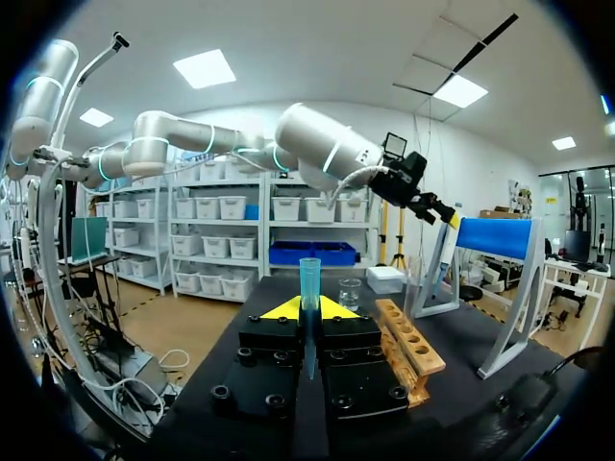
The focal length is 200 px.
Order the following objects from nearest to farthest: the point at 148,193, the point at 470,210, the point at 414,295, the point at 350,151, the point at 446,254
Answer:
the point at 414,295, the point at 350,151, the point at 446,254, the point at 148,193, the point at 470,210

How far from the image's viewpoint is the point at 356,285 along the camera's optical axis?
519 mm

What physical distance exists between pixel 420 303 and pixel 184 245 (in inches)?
89.08

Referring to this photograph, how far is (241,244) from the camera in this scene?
6.654ft

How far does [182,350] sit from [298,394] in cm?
148.0

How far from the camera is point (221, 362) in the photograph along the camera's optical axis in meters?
0.277

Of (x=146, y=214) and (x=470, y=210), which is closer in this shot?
(x=146, y=214)

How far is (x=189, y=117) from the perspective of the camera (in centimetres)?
240.7

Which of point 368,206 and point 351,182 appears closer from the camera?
point 351,182

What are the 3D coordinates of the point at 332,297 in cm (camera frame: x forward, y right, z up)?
(63.2, 7.0, -23.6)

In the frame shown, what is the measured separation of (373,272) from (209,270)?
223.7 cm

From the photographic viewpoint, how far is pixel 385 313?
13.18 inches

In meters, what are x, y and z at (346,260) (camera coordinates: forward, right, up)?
(1.930, 0.337, -0.346)

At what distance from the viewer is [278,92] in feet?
7.293

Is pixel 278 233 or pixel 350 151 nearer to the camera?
pixel 350 151

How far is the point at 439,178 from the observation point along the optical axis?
2.509 meters

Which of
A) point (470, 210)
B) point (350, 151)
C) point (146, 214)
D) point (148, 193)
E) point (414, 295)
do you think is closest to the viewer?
point (414, 295)

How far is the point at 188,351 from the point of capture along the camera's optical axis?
3.594ft

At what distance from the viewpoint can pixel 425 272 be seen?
2.549 meters

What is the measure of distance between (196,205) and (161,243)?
1068mm

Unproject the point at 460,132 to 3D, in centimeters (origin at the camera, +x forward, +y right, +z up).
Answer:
(248.0, 252.6, 157.5)

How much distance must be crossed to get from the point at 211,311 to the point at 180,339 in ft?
1.936

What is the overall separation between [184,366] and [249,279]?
1.235 metres
